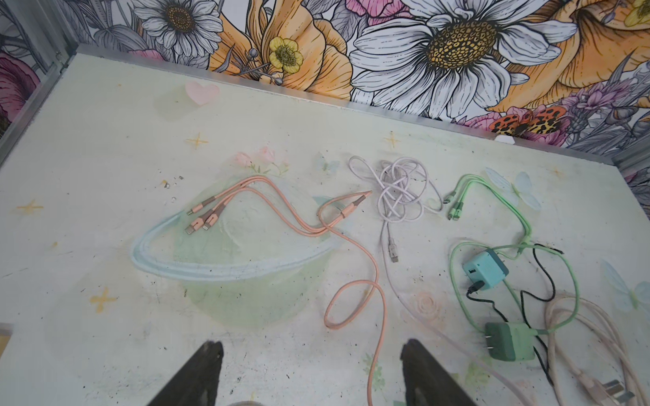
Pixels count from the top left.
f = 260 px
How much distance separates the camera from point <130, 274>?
28.2 cm.
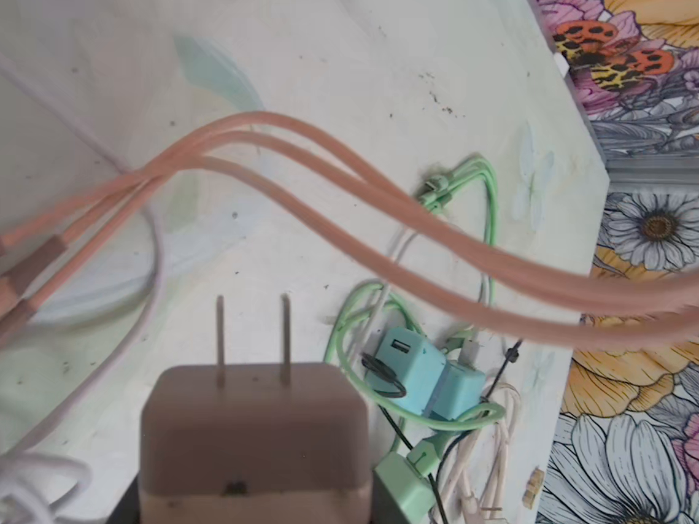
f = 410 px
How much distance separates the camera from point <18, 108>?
9.9 cm.
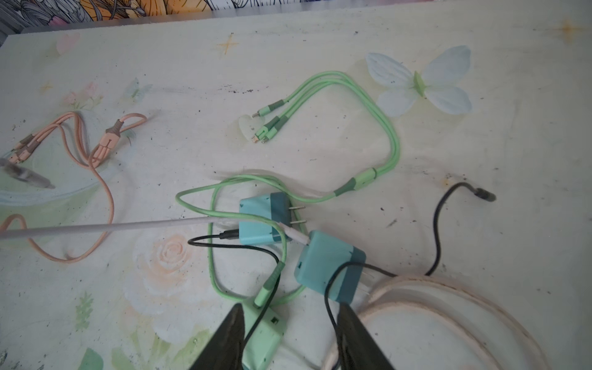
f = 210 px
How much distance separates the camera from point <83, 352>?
20.8 cm.
